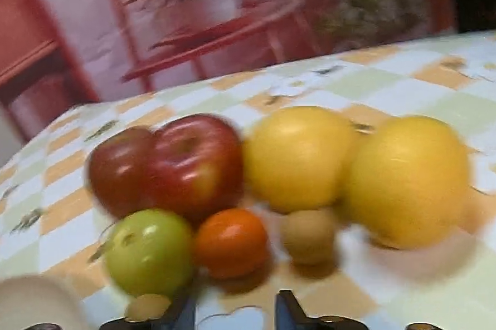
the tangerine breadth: 3.6 centimetres.
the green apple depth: 18.7 centimetres.
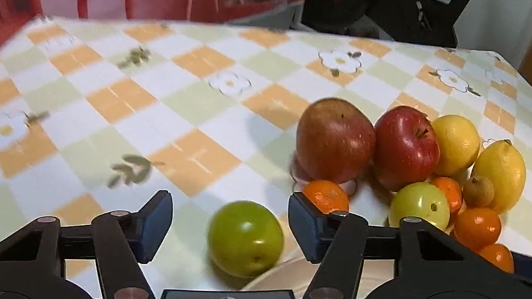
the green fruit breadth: 4.4 centimetres.
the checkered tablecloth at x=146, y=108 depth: 30.7 centimetres.
